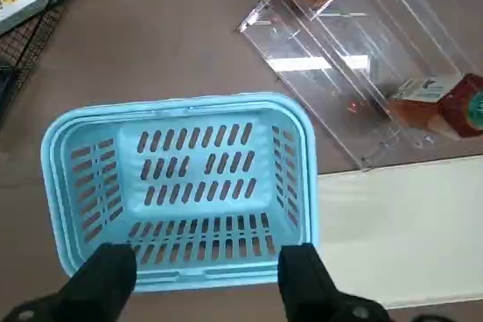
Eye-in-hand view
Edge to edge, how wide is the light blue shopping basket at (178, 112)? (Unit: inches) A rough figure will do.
13 inches
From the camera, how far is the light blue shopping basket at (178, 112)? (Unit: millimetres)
396 millimetres
